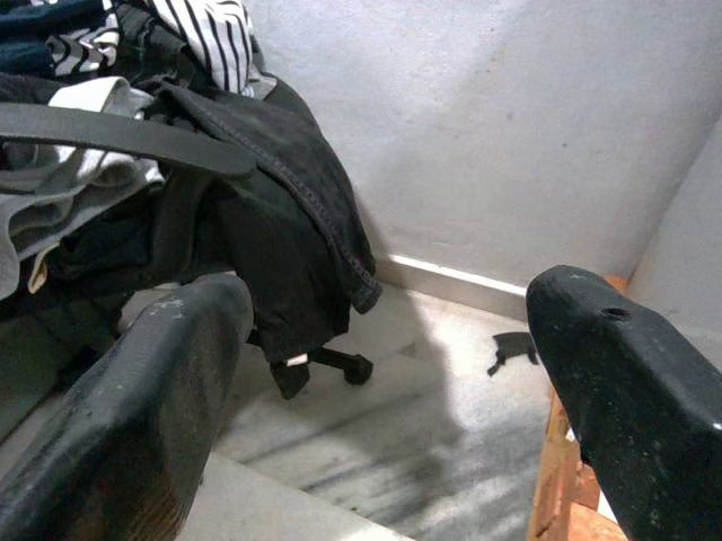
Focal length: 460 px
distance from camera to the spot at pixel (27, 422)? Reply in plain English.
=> The spot at pixel (27, 422) sits about 87.1 centimeters away.
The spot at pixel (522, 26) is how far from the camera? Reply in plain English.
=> It's roughly 61.2 centimeters from the lens.
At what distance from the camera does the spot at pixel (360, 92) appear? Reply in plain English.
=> Looks like 77.0 centimeters.
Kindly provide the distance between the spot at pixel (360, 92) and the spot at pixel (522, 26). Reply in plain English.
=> approx 27.2 centimeters
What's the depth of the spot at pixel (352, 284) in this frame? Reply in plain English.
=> Roughly 55.4 centimeters from the viewpoint.
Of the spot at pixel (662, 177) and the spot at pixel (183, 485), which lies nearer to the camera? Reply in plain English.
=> Closer: the spot at pixel (183, 485)
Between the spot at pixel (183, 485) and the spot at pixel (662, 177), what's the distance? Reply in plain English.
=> Approximately 78.8 centimeters.
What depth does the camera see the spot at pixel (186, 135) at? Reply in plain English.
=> 38.9 centimeters.
